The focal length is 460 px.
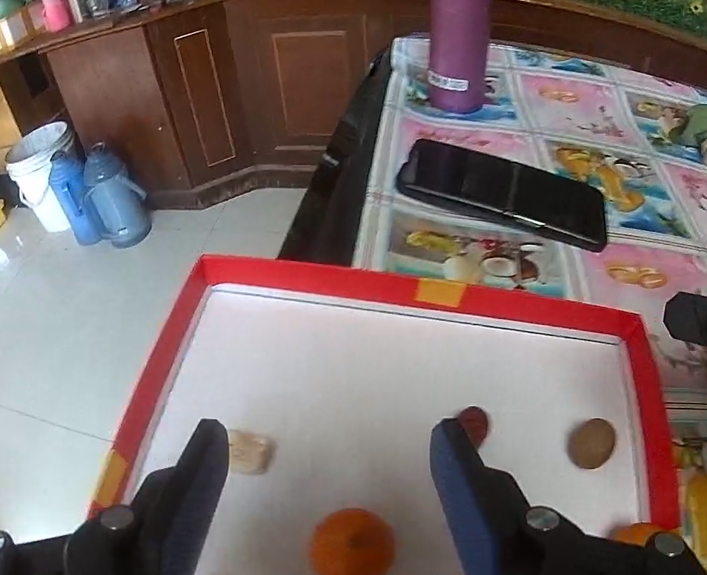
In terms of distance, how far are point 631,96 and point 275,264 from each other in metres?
0.529

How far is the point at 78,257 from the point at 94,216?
18.3 cm

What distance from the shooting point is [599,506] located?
0.606 ft

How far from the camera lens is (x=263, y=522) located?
180 mm

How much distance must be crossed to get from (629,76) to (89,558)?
703 millimetres

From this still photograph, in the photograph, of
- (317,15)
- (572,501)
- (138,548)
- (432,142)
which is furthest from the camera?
(317,15)

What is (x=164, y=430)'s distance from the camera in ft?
0.677

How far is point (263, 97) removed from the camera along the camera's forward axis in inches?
54.45

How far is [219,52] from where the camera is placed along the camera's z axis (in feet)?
4.074

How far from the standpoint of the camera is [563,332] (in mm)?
251

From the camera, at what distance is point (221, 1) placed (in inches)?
44.03

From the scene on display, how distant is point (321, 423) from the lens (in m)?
0.215

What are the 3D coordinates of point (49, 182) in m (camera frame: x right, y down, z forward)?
(-1.060, -0.384, 1.315)

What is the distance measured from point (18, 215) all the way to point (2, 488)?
1352 mm

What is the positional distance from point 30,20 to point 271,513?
1843mm

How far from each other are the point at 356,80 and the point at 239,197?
61.6 centimetres

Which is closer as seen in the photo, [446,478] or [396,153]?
[446,478]

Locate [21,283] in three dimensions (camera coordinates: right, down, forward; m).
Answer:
(-1.250, -0.031, 1.390)

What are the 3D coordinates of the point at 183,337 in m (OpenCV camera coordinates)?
(-0.092, 0.026, 0.234)

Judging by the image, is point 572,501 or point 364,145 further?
point 364,145

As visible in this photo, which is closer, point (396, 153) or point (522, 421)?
point (522, 421)

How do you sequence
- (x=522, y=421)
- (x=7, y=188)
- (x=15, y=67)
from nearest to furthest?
(x=522, y=421) → (x=15, y=67) → (x=7, y=188)

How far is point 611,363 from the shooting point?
0.241 m
